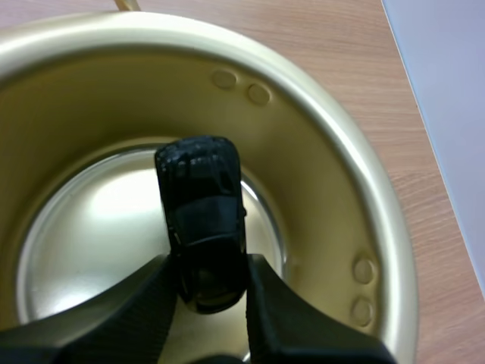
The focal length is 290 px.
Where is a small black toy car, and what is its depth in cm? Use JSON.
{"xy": [205, 215], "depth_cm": 9.6}
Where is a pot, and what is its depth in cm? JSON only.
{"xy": [318, 159], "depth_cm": 12.0}
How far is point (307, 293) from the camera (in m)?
0.14
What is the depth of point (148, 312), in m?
0.09
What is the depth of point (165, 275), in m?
0.10
